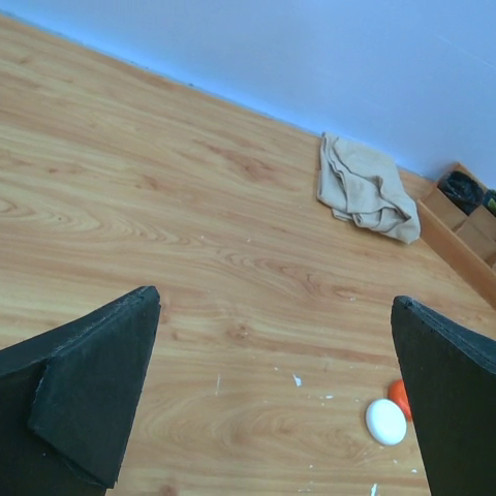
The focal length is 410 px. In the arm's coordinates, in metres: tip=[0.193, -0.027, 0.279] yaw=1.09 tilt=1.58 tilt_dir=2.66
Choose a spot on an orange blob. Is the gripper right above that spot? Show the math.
Orange blob: at (397, 395)
Going straight down, the gripper lands at: (133, 460)
Error right in the picture ≈ 0.283 m
Error up in the picture ≈ 0.102 m
Picture right, in the arm's axes = (cos(yaw), sin(yaw)) = (cos(1.09), sin(1.09)) = (0.462, 0.887)
Picture up, in the arm's axes = (-sin(yaw), cos(yaw)) = (-0.887, 0.462)
Move = error right * picture right + error up * picture up = 0.283 * (0.462, 0.887) + 0.102 * (-0.887, 0.462) = (0.040, 0.298) m
Target = tip + move = (0.193, -0.027) + (0.040, 0.298) = (0.233, 0.271) m
Length of the move = sqrt(0.040^2 + 0.298^2) = 0.301 m
Lined up (within 0.02 m)? 0.301 >= 0.02, so no
